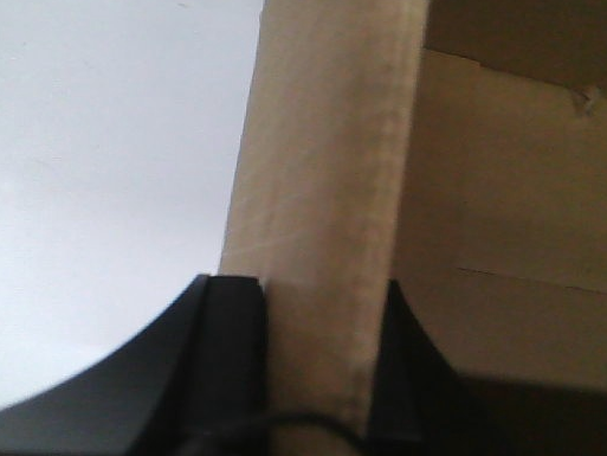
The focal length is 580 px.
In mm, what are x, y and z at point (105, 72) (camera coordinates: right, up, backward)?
(-191, 150, -555)

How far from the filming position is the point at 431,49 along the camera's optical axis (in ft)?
1.231

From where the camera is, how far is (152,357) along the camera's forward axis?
82mm

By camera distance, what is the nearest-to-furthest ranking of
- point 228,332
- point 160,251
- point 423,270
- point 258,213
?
point 228,332 → point 258,213 → point 423,270 → point 160,251

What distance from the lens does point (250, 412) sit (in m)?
0.084

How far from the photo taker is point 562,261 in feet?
1.265

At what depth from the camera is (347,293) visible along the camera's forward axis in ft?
0.259

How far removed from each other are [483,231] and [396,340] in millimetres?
298

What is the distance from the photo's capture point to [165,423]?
0.071 m

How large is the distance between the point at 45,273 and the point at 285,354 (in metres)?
0.389

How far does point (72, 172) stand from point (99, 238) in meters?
0.067

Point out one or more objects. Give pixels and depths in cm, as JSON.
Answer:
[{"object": "table", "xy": [73, 140], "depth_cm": 50.0}]

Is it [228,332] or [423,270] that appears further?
[423,270]

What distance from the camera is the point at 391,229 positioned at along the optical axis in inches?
3.04

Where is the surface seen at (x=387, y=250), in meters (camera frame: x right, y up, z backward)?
(0.011, -0.003, -0.077)

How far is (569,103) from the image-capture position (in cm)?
40.8

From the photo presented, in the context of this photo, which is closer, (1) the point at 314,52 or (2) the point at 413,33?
(2) the point at 413,33

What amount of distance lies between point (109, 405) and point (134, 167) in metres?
0.458
